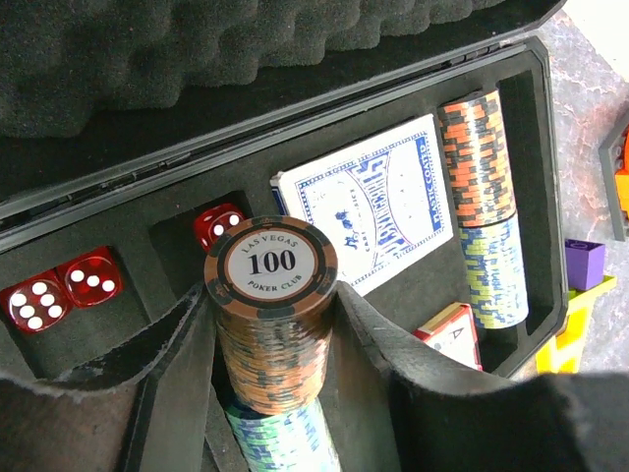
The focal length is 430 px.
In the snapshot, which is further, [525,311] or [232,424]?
[525,311]

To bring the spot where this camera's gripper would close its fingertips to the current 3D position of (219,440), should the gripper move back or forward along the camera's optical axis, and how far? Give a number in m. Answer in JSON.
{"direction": "forward", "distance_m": 0.021}

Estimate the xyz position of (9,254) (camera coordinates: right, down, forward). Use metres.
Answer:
(-0.093, 0.006, 0.121)

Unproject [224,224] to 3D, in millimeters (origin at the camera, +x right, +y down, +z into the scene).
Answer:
(-36, -4, 165)

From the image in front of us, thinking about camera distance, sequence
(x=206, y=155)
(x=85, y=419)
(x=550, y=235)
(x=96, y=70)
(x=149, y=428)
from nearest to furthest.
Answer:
(x=85, y=419), (x=149, y=428), (x=96, y=70), (x=206, y=155), (x=550, y=235)

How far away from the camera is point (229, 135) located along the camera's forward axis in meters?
0.153

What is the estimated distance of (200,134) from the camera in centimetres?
14.4

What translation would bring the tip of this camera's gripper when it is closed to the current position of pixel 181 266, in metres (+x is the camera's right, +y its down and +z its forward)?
(-0.038, -0.007, 0.015)

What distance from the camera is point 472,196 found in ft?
0.759

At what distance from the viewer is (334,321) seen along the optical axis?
0.139 metres

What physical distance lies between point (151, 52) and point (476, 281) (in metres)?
0.206

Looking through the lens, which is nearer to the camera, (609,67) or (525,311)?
(525,311)

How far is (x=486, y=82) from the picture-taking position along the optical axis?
241mm

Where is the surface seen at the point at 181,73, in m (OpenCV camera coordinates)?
(-0.045, -0.055, 0.140)

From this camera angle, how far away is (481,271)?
0.247 metres

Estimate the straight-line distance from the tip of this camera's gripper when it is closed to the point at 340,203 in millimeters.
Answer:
54

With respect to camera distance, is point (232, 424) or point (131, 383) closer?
point (131, 383)

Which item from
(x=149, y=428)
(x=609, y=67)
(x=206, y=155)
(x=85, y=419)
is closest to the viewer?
(x=85, y=419)

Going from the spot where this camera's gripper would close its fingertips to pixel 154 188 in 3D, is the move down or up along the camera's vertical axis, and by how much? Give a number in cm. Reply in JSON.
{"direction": "up", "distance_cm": 3.6}

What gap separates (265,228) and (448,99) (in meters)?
0.139

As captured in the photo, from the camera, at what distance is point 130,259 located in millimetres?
142

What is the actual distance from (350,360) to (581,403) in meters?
0.082

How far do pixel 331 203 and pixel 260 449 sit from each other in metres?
0.105

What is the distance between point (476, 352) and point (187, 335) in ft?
0.670

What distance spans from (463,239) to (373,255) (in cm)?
7.3

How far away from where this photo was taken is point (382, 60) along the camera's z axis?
0.191 m

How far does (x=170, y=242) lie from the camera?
0.516 ft
